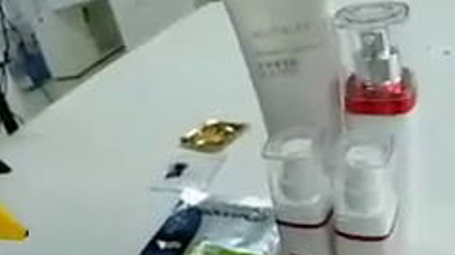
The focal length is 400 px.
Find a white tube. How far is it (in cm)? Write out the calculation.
Location: (280, 18)
Edge pixels: (248, 65), (337, 54)
Apparent size = sqrt((337 - 248)^2 + (65 - 54)^2) = 90 px
Actual size ≈ 5.0 cm
Depth = focal length * actual size / apparent size = 400 * 5.0 / 90 = 22.2 cm
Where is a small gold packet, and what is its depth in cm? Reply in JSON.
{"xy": [214, 136], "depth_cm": 47.4}
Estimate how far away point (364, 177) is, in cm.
15.9
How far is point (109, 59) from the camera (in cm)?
386.3
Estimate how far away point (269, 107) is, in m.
0.23
